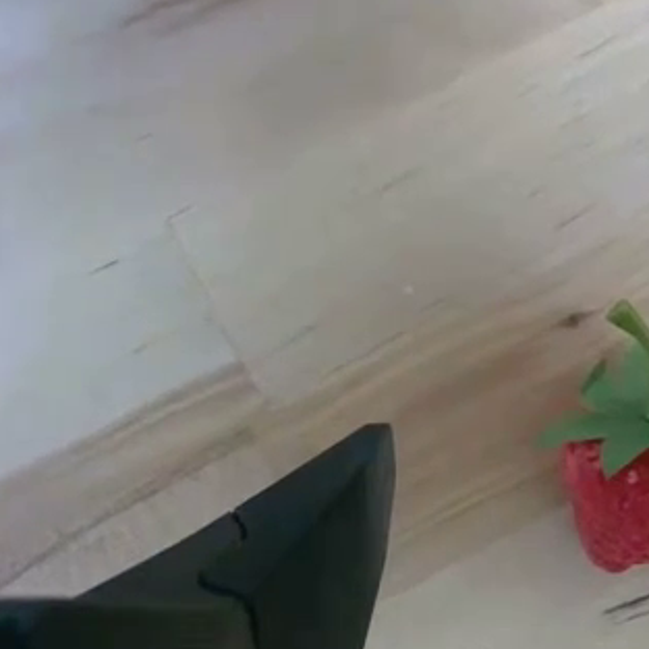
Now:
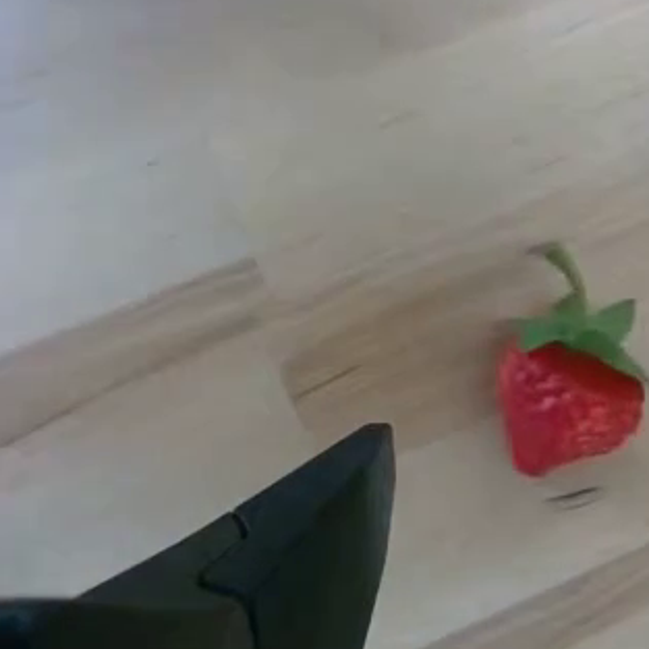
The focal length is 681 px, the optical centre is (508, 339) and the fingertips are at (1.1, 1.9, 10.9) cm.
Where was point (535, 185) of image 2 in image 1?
[562, 244]
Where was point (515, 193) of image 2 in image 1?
[539, 256]
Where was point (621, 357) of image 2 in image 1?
out of view
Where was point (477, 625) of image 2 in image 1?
out of view
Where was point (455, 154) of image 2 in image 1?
[466, 217]
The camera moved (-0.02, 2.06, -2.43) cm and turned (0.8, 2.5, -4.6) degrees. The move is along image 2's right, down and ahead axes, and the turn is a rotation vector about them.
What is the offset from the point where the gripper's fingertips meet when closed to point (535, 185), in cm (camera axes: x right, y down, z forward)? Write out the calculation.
Match in image 1: (562, 244)
Lens distortion: small
Without the rotation = (562, 244) rotated by (-0.8, -2.5, 4.6) degrees = (539, 257)
Parallax in y = 257 - 185 = 72 px
Pixels from centre = 257 - 339 = -82 px
Depth = (focal length * move down - pixels from centre * move ahead) / parallax = (681 * 2.06 - (-82) * (-2.43)) / 72 = (1402.86 - 199.26) / 72 = 1203.6 / 72 = 16.7 cm
Right of the camera = (x - centre x) * depth / focal length = (535 - 508) * 16.7 / 681 = 0.7 cm
Down from the camera = (y - centre y) * depth / focal length = (185 - 339) * 16.7 / 681 = -3.8 cm
From the fingertips = (right, down, depth) - fingertips = (0.7, -3.8, 16.7) - (1.1, 1.9, 10.9) = (-0.4, -5.7, 5.8) cm
Between the fingers? no
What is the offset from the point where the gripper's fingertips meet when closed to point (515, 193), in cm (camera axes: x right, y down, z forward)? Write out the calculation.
Match in image 1: (539, 256)
Lens distortion: small
Without the rotation = (539, 256) rotated by (-0.8, -2.5, 4.6) degrees = (515, 267)
Parallax in y = 267 - 193 = 74 px
Pixels from centre = 267 - 339 = -72 px
Depth = (focal length * move down - pixels from centre * move ahead) / parallax = (681 * 2.06 - (-72) * (-2.43)) / 74 = (1402.86 - 174.96) / 74 = 1227.9 / 74 = 16.6 cm
Right of the camera = (x - centre x) * depth / focal length = (515 - 508) * 16.6 / 681 = 0.2 cm
Down from the camera = (y - centre y) * depth / focal length = (193 - 339) * 16.6 / 681 = -3.6 cm
From the fingertips = (right, down, depth) - fingertips = (0.2, -3.6, 16.6) - (1.1, 1.9, 10.9) = (-0.9, -5.5, 5.7) cm
Between the fingers? no
